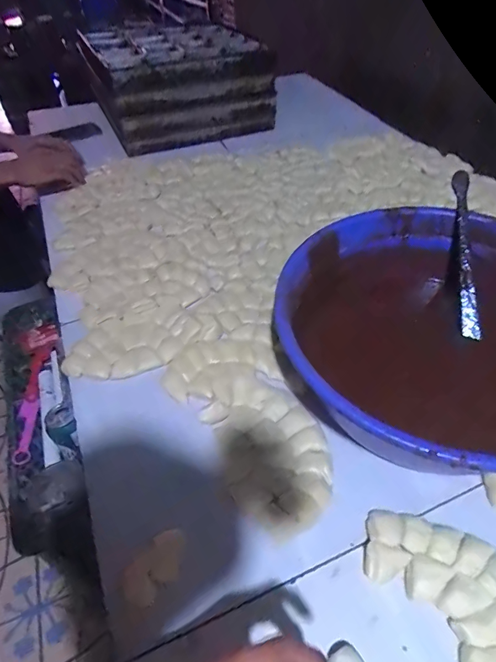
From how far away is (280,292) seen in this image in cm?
54.3

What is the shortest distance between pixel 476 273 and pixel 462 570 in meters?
0.413

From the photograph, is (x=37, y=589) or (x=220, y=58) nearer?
(x=220, y=58)

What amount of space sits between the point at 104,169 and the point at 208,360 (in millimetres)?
688

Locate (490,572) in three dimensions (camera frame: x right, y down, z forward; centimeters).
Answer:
(25.1, 25.0, 43.3)

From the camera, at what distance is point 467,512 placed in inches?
19.55

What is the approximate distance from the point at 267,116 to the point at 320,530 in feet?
3.655

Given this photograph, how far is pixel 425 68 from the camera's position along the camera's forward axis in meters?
1.104

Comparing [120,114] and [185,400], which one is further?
[120,114]

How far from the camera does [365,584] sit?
17.48 inches

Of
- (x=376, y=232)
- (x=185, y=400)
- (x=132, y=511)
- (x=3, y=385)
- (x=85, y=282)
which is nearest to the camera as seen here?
(x=132, y=511)

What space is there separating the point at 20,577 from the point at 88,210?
3.777ft

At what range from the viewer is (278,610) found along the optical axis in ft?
1.442

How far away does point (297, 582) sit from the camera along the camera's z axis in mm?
452

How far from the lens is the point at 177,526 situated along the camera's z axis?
18.80 inches

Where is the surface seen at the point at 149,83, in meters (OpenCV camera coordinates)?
(-0.244, -0.616, 1.042)

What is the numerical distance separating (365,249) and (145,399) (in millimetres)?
408

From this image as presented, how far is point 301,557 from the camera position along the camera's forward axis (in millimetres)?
465

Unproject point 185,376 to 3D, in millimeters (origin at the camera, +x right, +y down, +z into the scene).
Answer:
(-93, 68, 626)

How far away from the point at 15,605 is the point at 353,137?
1678 mm

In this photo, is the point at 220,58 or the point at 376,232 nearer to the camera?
the point at 376,232

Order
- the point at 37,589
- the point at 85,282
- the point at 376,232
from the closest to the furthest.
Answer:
1. the point at 376,232
2. the point at 85,282
3. the point at 37,589

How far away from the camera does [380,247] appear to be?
663 millimetres
